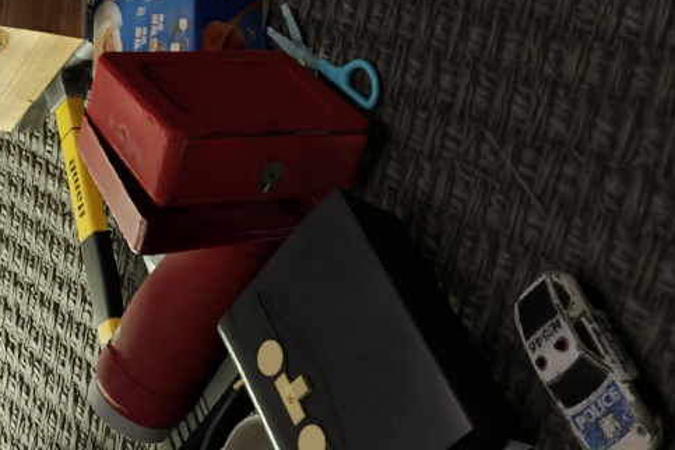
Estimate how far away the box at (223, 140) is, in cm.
84.9
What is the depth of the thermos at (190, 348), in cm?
93.9
